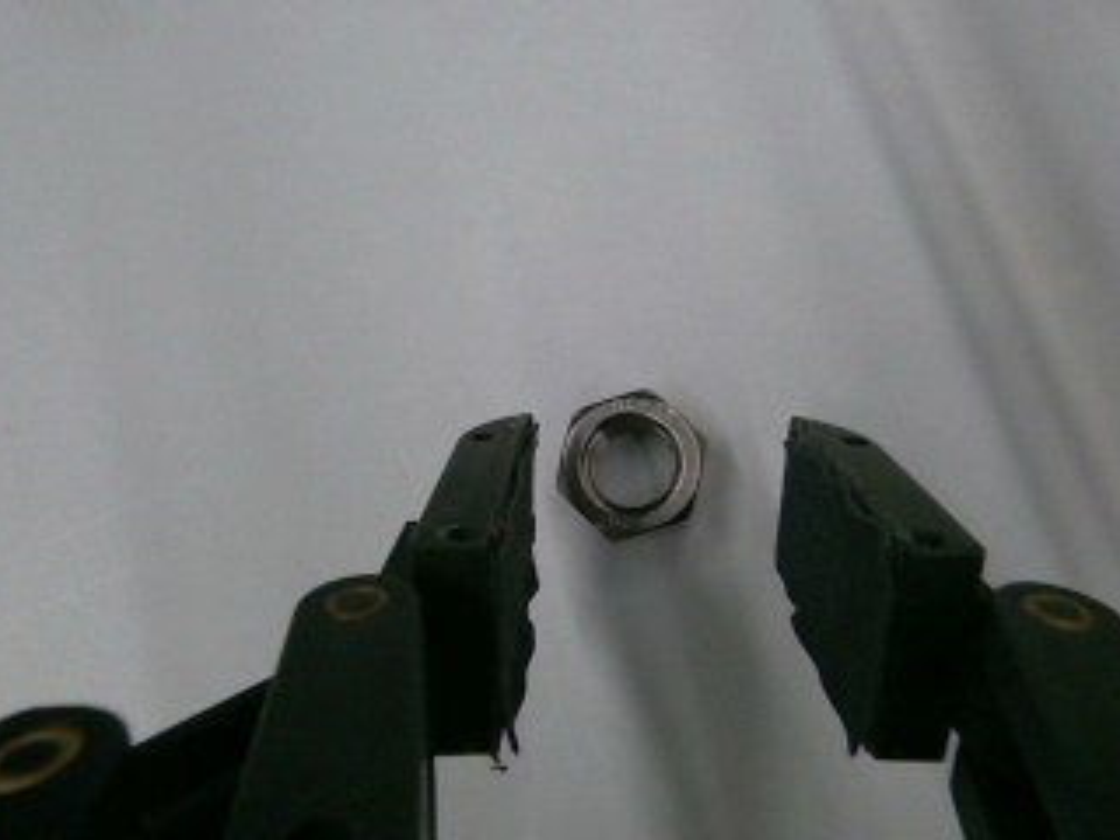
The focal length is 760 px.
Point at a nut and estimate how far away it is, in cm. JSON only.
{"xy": [631, 411], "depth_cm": 12.1}
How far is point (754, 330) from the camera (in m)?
0.129
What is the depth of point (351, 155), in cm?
14.7
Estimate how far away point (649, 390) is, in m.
0.129
